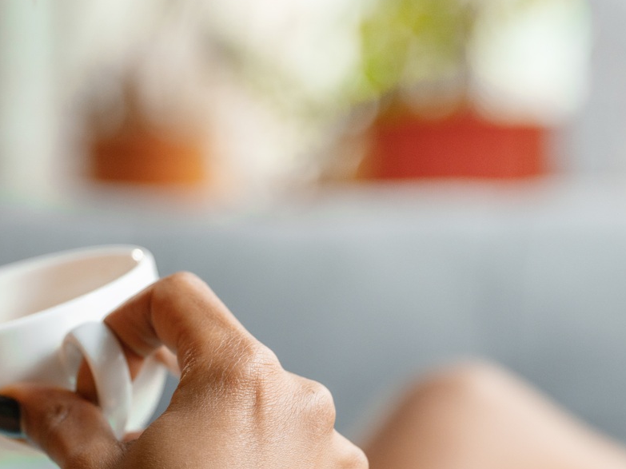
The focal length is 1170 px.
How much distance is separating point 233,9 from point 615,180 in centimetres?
96

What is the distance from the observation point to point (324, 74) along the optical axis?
2.39 meters

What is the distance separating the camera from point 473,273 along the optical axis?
1338 mm

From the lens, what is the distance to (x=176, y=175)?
82.3 inches

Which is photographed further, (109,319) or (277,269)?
(277,269)

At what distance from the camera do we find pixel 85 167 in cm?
227

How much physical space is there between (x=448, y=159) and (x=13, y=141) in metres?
1.06

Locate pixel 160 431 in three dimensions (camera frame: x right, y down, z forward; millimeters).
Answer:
(-68, 89, 520)

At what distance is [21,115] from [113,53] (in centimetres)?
25

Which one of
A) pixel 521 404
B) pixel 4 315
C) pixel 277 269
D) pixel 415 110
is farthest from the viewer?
pixel 415 110

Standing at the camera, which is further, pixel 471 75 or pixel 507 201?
pixel 471 75

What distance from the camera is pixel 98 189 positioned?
2.16 m

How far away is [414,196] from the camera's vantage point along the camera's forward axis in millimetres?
1498

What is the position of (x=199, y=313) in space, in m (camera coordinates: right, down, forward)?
(-0.06, 0.04, 0.57)

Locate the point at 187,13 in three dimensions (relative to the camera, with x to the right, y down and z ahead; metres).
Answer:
(-0.25, -0.44, 2.35)

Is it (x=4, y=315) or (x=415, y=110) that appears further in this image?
(x=415, y=110)

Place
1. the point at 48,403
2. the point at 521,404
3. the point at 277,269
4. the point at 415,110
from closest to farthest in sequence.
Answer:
the point at 48,403, the point at 521,404, the point at 277,269, the point at 415,110

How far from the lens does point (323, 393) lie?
57 centimetres

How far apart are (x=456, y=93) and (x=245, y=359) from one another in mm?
1523

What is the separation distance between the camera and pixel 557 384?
1.32 meters

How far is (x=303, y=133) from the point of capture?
2.31 m

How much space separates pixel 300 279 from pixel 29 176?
145cm

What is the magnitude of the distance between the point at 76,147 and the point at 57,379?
75.3 inches
